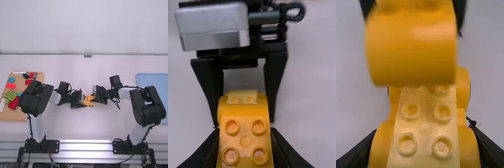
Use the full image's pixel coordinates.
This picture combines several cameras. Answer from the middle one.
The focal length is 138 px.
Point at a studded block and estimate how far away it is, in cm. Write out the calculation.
Location: (244, 133)
Edges: (219, 128), (270, 128)
Span in pixels = 270 − 219 = 51 px
Physical span ≈ 3.2 cm
Depth = focal length × physical span ÷ span in pixels = 138 × 3.2 ÷ 51 = 8.7 cm
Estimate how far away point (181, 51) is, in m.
0.258
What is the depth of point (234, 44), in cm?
8.4
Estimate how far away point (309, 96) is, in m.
0.191
